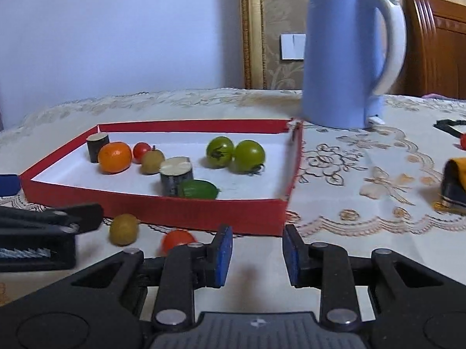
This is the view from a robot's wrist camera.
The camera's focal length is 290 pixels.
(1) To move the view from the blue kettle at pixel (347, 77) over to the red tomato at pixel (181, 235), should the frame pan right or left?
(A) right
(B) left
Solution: (B)
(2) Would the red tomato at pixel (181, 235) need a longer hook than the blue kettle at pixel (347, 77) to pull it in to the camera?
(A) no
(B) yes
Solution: (A)
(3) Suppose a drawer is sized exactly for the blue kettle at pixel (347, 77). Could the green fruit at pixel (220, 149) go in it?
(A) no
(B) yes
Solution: (B)
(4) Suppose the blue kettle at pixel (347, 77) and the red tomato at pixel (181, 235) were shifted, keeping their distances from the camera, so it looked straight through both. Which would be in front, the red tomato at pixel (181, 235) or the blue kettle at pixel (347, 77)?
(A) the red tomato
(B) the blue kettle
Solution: (A)
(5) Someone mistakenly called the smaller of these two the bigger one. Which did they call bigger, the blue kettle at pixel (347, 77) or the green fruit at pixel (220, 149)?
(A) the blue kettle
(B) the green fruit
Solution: (B)
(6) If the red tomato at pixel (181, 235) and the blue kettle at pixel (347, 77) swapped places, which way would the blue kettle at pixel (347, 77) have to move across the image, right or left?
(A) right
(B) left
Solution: (B)
